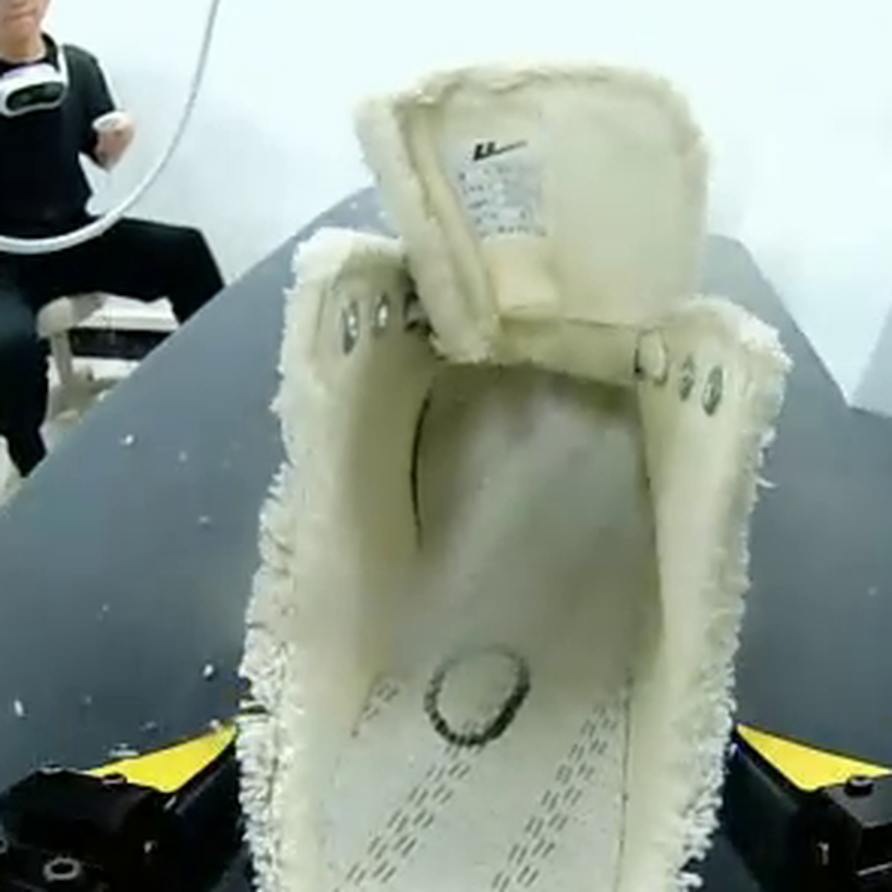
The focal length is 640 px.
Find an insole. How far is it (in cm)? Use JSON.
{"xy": [473, 796], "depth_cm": 12.8}
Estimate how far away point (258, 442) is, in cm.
23.0
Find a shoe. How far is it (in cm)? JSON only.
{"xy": [500, 603], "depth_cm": 17.5}
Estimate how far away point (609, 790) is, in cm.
13.1
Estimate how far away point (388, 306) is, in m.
0.135
